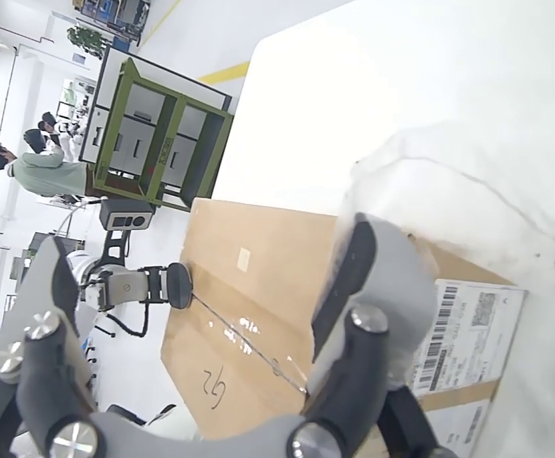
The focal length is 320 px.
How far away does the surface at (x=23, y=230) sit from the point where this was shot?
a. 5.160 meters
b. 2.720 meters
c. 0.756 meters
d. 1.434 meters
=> a
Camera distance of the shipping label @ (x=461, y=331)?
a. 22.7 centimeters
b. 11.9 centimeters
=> a
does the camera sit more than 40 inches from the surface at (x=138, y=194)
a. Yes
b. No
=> a
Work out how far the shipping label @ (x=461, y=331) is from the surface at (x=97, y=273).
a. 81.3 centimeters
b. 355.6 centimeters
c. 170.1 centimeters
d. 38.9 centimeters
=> d
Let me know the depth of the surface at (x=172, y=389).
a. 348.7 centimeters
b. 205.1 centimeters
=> b
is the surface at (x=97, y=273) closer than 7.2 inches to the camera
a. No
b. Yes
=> a
